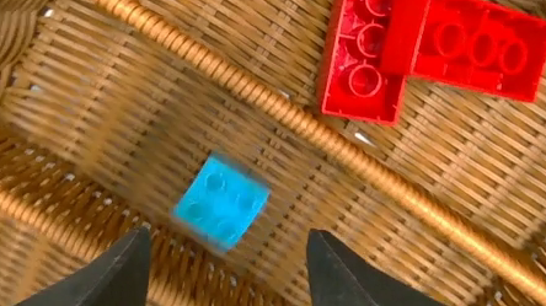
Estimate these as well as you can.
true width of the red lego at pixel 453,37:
3.1 centimetres
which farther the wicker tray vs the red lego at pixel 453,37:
the wicker tray
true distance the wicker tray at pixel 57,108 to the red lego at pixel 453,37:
17.5 centimetres
